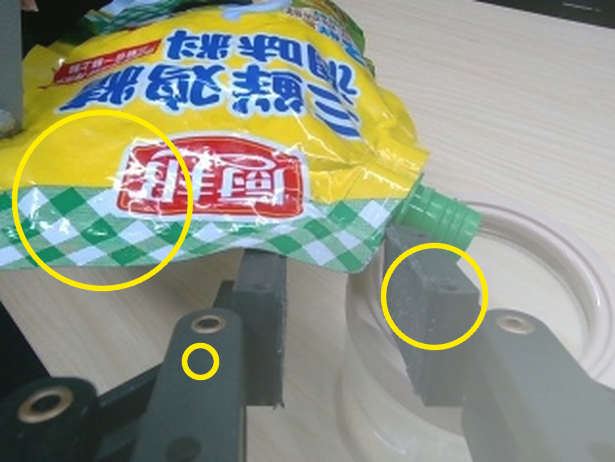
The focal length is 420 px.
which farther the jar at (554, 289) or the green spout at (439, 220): jar
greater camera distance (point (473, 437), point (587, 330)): point (587, 330)
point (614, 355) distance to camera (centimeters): 11
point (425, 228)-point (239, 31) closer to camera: point (425, 228)
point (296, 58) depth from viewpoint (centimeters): 13
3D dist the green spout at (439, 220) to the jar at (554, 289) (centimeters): 7
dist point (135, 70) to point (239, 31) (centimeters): 4
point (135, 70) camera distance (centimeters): 12
